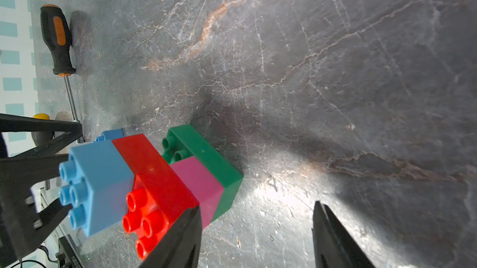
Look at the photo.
To get the pink brick at (199, 180) to the position of the red brick at (150, 172), move it in camera terms 1.0 inches left, 0.3 inches up and 0.4 inches back.
To line up with the green brick at (205, 153), the gripper should sidestep left.
